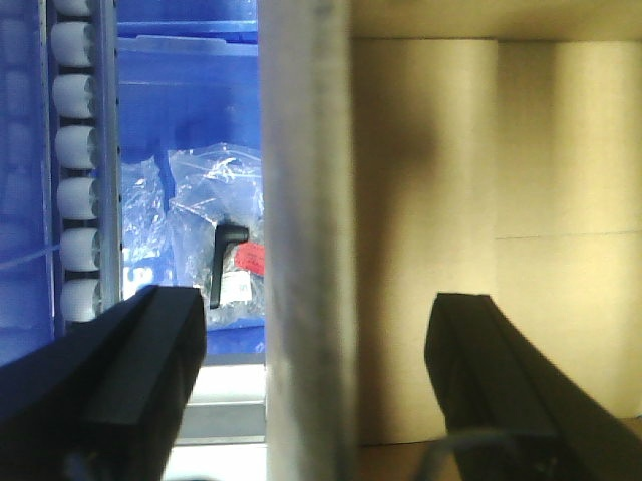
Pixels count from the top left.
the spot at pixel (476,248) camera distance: 32.7 cm
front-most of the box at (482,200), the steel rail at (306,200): the steel rail
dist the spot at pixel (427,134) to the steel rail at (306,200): 27.0 cm
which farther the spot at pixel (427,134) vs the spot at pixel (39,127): the spot at pixel (39,127)
